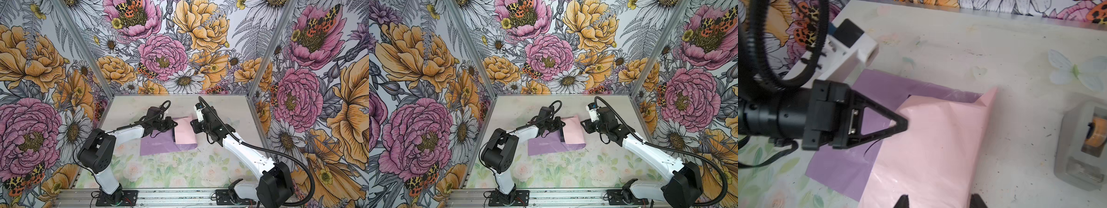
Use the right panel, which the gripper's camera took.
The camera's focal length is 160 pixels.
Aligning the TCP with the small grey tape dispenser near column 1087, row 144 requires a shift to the right.
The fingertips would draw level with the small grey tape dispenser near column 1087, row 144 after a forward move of 5in.
